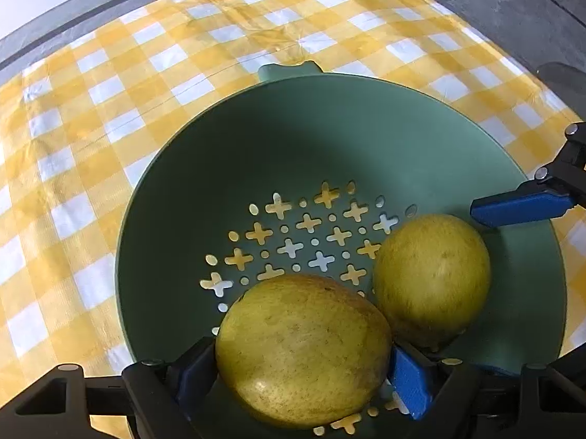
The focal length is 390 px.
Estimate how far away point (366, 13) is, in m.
0.337
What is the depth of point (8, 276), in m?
0.213
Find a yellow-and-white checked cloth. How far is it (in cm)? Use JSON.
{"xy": [17, 218], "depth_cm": 23.1}
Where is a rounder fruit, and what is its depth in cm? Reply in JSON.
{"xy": [430, 273], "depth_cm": 15.4}
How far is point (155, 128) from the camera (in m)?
0.269
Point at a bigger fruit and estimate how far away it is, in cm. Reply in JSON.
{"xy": [304, 352], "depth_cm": 11.7}
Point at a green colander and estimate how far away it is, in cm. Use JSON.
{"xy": [180, 197], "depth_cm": 18.5}
